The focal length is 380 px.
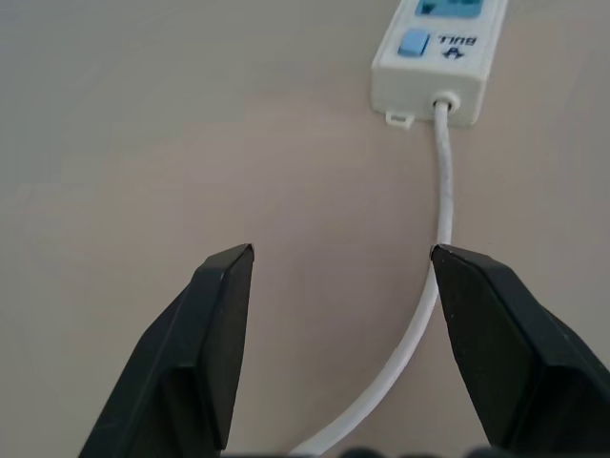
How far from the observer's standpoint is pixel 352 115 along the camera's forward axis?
244 millimetres

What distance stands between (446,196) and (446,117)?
1.95 inches

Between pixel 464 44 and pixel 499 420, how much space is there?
0.654 ft

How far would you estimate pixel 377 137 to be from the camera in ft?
0.761

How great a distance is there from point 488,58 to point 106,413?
0.735 ft

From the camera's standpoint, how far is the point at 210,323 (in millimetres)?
66

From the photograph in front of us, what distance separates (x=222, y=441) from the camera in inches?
2.77

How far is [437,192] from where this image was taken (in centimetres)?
20.4

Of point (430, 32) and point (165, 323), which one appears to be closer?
point (165, 323)

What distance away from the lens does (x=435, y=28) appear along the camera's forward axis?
21.5 cm

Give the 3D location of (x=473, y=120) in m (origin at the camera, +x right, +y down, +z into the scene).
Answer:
(0.097, -0.063, 0.216)

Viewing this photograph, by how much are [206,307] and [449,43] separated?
0.207m

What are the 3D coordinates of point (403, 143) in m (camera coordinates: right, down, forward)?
(0.059, -0.052, 0.226)

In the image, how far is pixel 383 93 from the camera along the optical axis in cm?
22.3

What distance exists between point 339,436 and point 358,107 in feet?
0.633

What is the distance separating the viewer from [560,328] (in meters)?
0.064

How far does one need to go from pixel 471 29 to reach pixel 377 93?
6.1cm

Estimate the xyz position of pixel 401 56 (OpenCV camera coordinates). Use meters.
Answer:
(0.054, -0.097, 0.210)

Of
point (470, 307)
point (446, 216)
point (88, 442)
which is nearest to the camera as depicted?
point (88, 442)

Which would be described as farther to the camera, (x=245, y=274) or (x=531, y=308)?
(x=245, y=274)

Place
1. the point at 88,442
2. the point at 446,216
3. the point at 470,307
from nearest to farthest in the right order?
the point at 88,442 → the point at 470,307 → the point at 446,216

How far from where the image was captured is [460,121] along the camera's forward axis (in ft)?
0.720

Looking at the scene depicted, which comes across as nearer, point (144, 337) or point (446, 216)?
point (144, 337)
